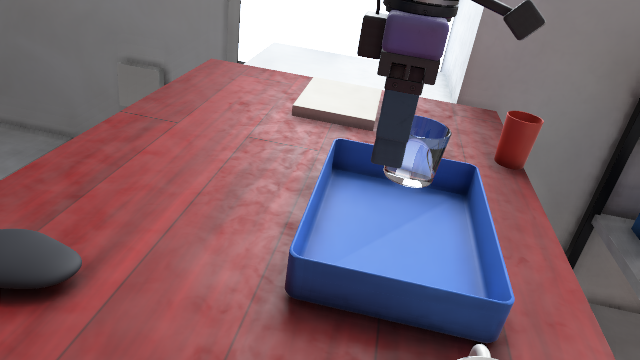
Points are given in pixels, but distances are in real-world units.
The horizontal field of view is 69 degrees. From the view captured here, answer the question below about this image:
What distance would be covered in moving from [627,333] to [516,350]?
3.856ft

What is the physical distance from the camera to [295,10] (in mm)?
1894

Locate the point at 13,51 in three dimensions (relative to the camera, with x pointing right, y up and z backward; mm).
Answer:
(-1456, 611, -2220)

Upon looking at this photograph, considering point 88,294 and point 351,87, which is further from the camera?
point 351,87

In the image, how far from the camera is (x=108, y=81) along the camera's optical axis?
2.201 metres

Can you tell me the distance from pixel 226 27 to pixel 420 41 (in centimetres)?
176.8

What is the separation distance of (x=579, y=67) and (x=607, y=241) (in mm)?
468

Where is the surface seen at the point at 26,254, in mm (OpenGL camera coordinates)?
(-304, -77, -483)

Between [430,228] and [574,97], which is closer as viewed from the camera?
[430,228]

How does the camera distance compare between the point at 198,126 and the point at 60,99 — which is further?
the point at 60,99

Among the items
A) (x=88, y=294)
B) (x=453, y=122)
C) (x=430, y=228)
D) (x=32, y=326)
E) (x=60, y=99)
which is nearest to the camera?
(x=32, y=326)

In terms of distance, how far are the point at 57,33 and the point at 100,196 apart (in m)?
1.872

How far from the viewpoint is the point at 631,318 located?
1.458m

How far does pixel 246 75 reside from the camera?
122.5cm

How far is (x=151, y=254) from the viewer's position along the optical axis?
55.5 centimetres

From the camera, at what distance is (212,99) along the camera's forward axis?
3.400 feet

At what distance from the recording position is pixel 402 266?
594mm

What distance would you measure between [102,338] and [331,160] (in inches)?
17.26

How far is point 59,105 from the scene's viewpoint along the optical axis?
2310 mm

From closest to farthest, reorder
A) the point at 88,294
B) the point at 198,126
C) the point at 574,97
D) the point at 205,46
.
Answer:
the point at 88,294 → the point at 198,126 → the point at 574,97 → the point at 205,46

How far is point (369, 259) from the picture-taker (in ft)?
1.959

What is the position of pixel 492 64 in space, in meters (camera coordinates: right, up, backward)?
(0.459, 0.308, -1.244)

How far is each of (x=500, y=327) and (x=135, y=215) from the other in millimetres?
465
